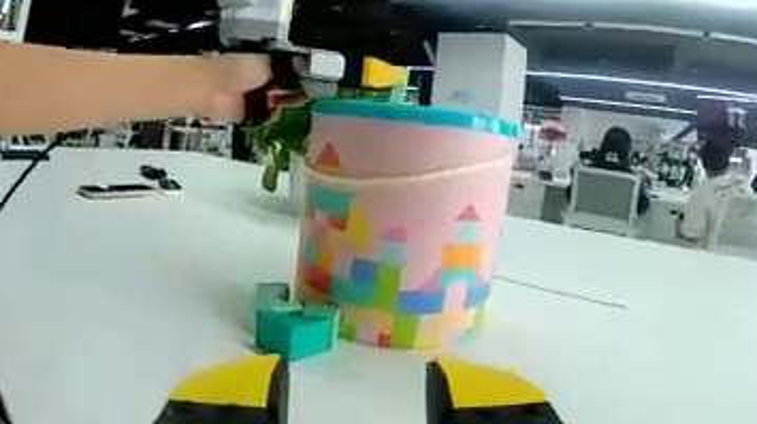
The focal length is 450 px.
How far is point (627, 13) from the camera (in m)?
4.02
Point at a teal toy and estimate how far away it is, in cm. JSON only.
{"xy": [293, 331], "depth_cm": 31.6}
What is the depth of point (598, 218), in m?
2.42
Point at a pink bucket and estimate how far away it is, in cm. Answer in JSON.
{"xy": [406, 194], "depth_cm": 34.7}
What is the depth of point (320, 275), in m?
0.38
